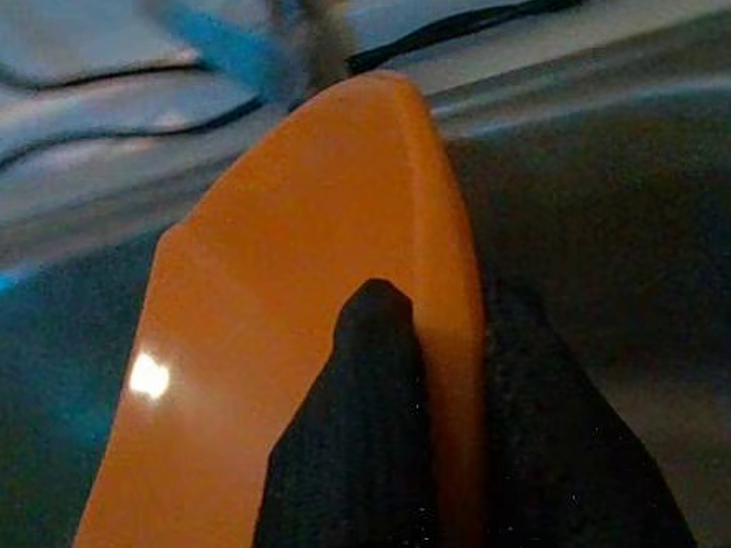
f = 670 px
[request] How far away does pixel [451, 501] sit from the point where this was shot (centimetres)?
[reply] 6.9
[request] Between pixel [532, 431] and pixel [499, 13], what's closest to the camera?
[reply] pixel [532, 431]
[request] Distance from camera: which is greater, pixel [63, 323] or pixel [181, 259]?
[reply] pixel [63, 323]
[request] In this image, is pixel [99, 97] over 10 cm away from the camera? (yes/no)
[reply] yes
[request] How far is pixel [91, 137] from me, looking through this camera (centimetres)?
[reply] 36.6
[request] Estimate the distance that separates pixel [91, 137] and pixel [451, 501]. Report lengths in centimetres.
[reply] 35.0
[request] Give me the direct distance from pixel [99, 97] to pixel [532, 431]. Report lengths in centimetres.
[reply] 34.5
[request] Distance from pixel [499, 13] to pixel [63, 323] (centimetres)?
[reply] 26.1
